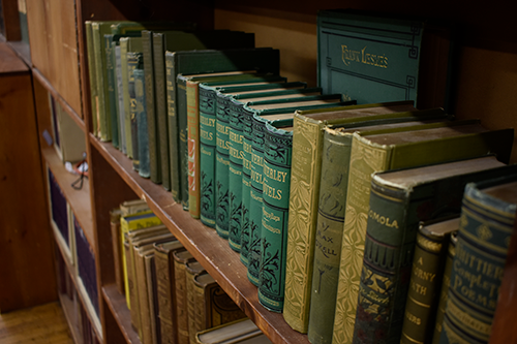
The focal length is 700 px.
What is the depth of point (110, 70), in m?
1.03
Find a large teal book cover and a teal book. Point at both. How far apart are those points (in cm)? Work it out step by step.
Large teal book cover: at (385, 58), depth ≈ 73.9 cm
Teal book: at (257, 163), depth ≈ 68.5 cm
Difference in the image plane ≈ 17.4 cm
Depth difference = 73.9 − 68.5 = 5.4 cm
Distance = √(difference in the image plane² + depth difference²) = √(17.4² + 5.4²) = 18.2 cm
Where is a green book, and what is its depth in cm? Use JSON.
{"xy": [310, 196], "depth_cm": 62.0}
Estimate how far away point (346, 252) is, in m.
0.59
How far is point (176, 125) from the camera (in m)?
0.86
